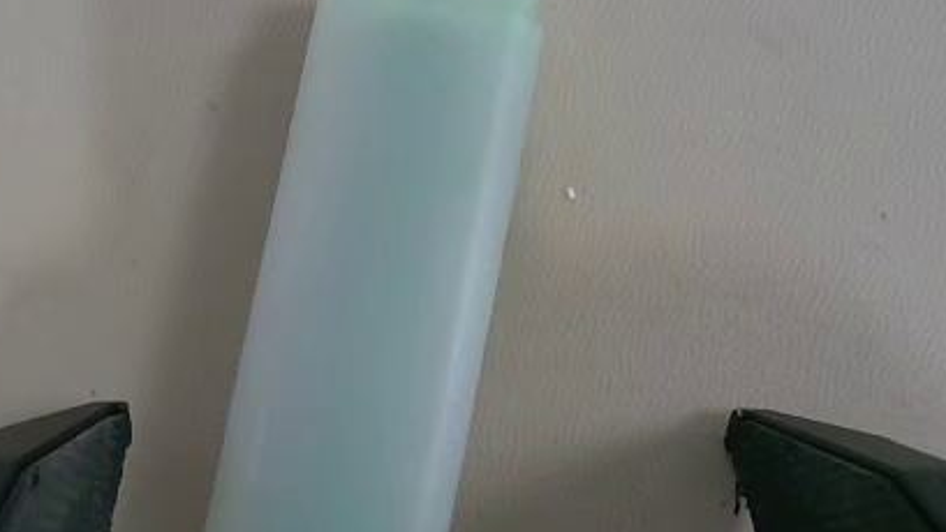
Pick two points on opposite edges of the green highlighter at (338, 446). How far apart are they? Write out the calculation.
True size ≈ 2.4 cm
Edges: (228, 425), (460, 471)
Size in the image = √((460 − 228)² + (471 − 425)²) = 237 px
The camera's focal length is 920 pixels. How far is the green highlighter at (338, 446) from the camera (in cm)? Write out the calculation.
Depth = focal length × true size ÷ size in the image = 920 × 2.4 ÷ 237 = 9.3 cm
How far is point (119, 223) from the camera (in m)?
0.108
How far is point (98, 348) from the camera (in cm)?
10.8
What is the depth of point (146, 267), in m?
0.107
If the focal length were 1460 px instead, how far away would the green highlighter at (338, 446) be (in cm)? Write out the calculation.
Depth = focal length × true size ÷ size in the image = 1460 × 2.4 ÷ 237 = 14.8 cm
